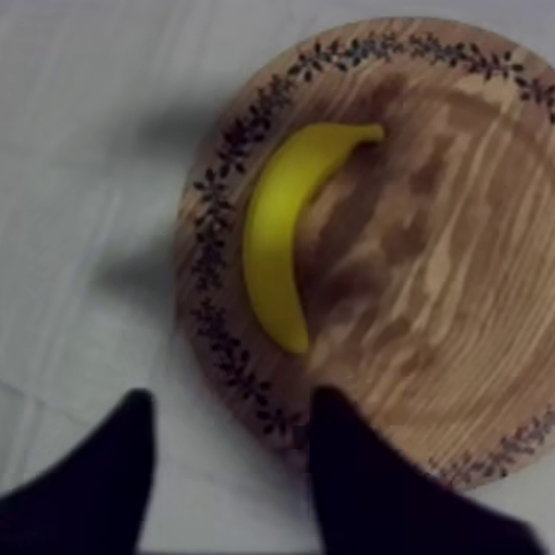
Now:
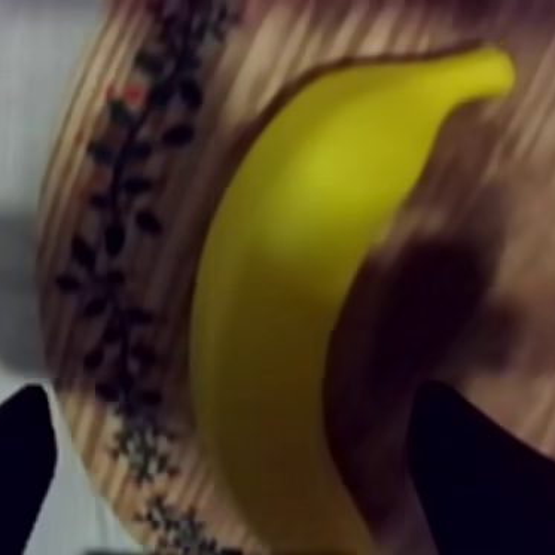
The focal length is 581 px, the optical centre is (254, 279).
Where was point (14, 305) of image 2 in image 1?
[164, 199]
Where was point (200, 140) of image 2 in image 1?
[267, 141]
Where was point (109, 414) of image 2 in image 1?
[197, 250]
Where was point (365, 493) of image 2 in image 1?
[306, 319]
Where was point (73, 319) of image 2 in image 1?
[197, 201]
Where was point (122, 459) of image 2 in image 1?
[195, 274]
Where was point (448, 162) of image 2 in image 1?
[359, 166]
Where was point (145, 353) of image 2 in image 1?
[223, 222]
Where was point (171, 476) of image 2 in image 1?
[217, 288]
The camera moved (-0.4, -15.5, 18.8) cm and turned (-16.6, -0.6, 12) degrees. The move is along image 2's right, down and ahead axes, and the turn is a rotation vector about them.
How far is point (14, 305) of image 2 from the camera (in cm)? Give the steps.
In image 1: (164, 199)
Lens distortion: too large to triangulate
Depth: about 16.5 cm
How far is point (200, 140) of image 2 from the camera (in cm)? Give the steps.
In image 1: (267, 141)
Lens distortion: small
With the camera's turn undone = (267, 141) rotated by (16.6, 0.6, -12) degrees = (223, -55)
Parallax in y = -55 - 140 = -195 px
Pixels from centre = -55 - 279 = -334 px
Depth = (focal length * move down - pixels from centre * move ahead) / parallax = (581 * (-15.5) - (-334) * 18.8) / (-195) = (-9005.5 - (-6279.2)) / (-195) = -2726.3 / (-195) = 14.0 cm
